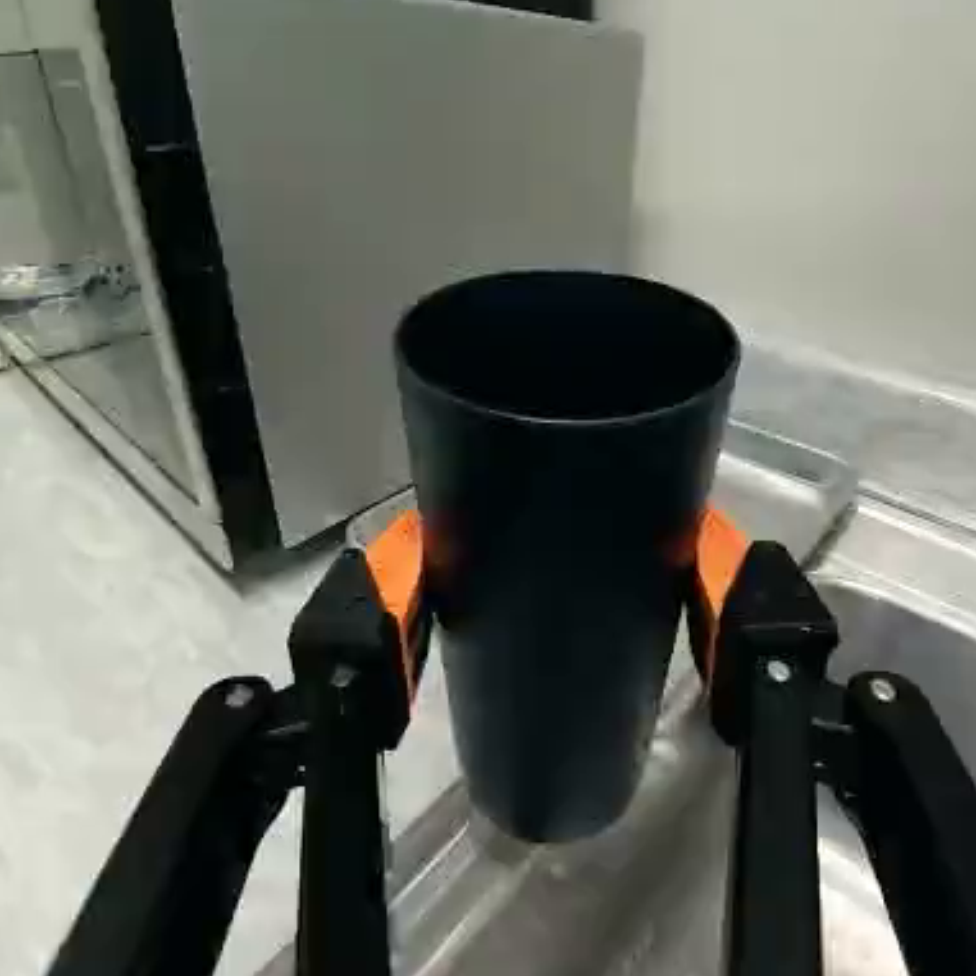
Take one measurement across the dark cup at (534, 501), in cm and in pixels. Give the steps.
Actual size ≈ 15.6 cm
Opposite edges: (472, 798), (583, 272)
Apparent size = √((583 - 472)² + (798 - 272)²) = 538 px
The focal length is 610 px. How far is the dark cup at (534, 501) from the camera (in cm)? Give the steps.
Distance from the camera = focal length · actual size / apparent size = 610 · 15.6 / 538 = 17.7 cm
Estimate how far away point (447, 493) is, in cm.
12.0
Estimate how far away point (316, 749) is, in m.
0.11
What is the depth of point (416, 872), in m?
0.24
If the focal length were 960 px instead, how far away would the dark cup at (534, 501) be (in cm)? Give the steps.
Distance from the camera = focal length · actual size / apparent size = 960 · 15.6 / 538 = 27.8 cm
